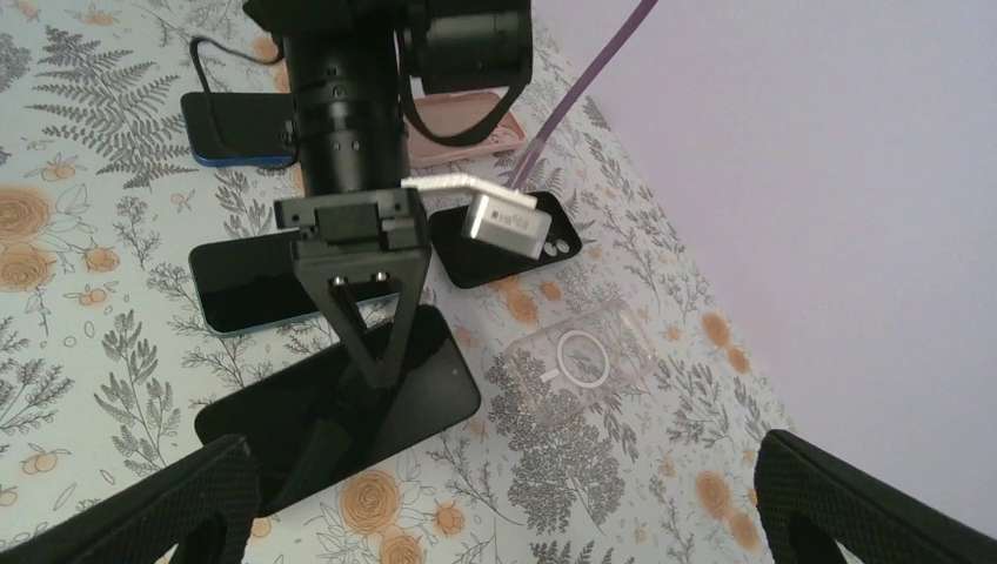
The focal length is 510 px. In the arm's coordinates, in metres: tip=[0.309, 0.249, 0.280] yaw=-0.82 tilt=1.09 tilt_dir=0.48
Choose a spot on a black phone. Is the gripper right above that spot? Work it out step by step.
Black phone: pixel (254, 114)
Going straight down, the gripper lands at: (310, 562)
Error right in the picture ~ -0.116 m
Error up in the picture ~ 0.321 m
Picture right, in the arm's axes = (cos(yaw), sin(yaw)) = (cos(-0.82), sin(-0.82)) = (0.682, -0.731)
Picture up, in the arm's axes = (-sin(yaw), cos(yaw)) = (0.731, 0.682)
Move = error right * picture right + error up * picture up = -0.116 * (0.682, -0.731) + 0.321 * (0.731, 0.682) = (0.156, 0.304) m
New position = tip + move = (0.309, 0.249) + (0.156, 0.304) = (0.465, 0.553) m
Distance to move = sqrt(0.156**2 + 0.304**2) = 0.342 m
Lined up (within 0.02 m)? 0.342 >= 0.02, so no
